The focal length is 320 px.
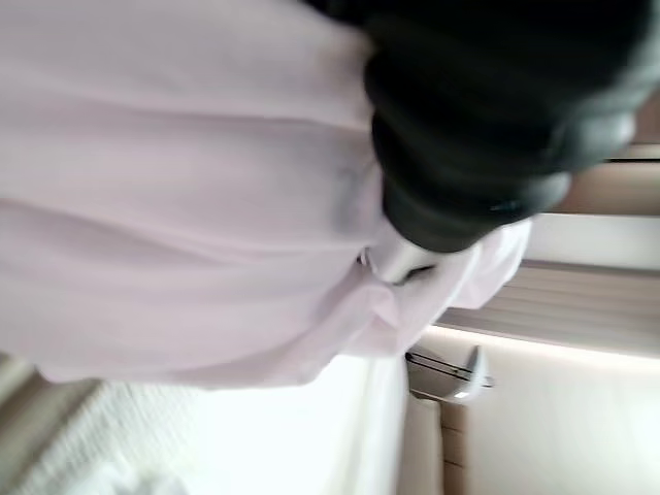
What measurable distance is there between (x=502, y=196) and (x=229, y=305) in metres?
0.08

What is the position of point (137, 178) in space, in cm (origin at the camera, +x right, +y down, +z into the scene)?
(-5.0, -2.2, 8.2)

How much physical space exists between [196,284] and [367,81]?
69 mm

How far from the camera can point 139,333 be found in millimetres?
98

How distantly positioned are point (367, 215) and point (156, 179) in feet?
0.18

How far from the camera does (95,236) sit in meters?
0.09

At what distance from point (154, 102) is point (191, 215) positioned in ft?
0.09

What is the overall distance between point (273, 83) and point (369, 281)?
56 millimetres

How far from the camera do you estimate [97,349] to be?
10.4 cm

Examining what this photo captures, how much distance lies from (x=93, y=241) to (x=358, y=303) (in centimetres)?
7.8

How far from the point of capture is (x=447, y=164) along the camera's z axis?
0.203ft

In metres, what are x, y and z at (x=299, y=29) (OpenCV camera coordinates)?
(-0.007, -0.046, 0.063)

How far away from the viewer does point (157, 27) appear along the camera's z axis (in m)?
0.07

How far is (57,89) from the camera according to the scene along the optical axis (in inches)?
2.79

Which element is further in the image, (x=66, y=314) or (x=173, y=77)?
(x=66, y=314)

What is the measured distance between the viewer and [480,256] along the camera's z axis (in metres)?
0.10

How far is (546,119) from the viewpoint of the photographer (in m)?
0.05

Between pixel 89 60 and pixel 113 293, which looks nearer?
pixel 89 60

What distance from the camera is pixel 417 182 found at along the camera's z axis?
0.221ft

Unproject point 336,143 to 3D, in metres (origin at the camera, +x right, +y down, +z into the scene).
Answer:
(0.000, -0.029, 0.077)
